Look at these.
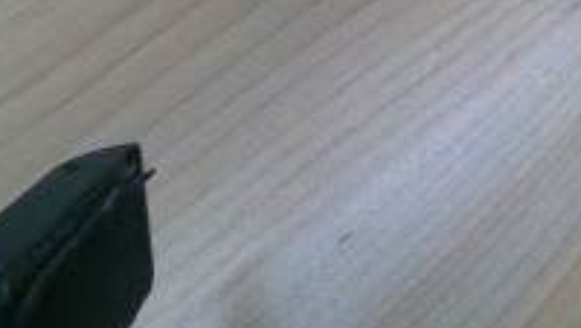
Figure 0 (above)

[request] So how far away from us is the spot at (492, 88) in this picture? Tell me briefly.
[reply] That's 15.2 centimeters.
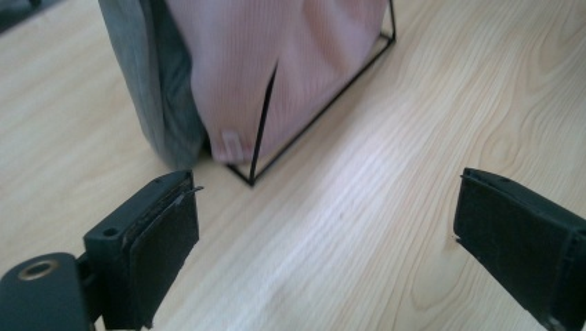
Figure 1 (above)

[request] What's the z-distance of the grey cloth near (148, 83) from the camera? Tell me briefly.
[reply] About 16.1 centimeters.
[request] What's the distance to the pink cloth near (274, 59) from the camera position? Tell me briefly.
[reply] 16.0 centimeters or so.
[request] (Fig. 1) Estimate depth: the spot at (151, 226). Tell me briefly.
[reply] About 7.0 centimeters from the camera.
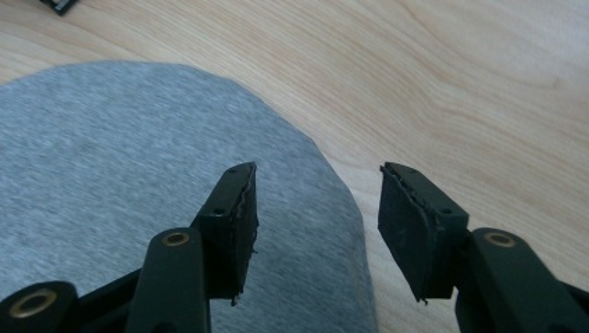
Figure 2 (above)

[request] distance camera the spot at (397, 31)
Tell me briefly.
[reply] It's roughly 16.0 centimeters from the lens.
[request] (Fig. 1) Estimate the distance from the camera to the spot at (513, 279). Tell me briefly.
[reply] Roughly 7.5 centimeters from the viewpoint.
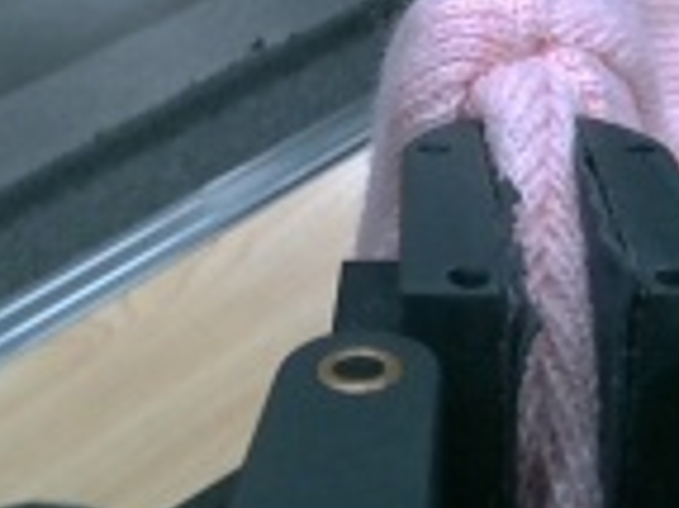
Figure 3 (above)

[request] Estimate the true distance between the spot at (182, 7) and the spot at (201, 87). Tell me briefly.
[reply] ~23.0 centimeters
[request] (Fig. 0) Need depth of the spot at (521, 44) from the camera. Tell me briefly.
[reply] Around 15.5 centimeters.
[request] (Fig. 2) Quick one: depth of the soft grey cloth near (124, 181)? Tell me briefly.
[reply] Depth: 13.5 centimeters.
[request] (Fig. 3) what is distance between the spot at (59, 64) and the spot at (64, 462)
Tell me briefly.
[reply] 132.2 centimeters or so.
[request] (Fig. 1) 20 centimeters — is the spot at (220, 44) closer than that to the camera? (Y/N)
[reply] Y
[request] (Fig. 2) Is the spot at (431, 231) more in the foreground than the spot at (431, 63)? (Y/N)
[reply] Y
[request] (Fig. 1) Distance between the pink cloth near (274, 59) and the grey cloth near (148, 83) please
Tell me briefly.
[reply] Around 6.9 centimeters, point to point.
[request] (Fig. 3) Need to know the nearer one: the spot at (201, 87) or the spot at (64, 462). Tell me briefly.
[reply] The closer one is the spot at (64, 462).
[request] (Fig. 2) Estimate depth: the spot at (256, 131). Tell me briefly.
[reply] Approximately 13.8 centimeters.
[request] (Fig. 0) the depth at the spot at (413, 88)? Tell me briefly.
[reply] 15.4 centimeters or so.
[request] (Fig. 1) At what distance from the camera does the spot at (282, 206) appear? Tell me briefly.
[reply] Maybe 20.8 centimeters.
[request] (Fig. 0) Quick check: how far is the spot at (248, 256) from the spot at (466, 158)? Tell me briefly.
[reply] Somewhere around 5.6 centimeters.
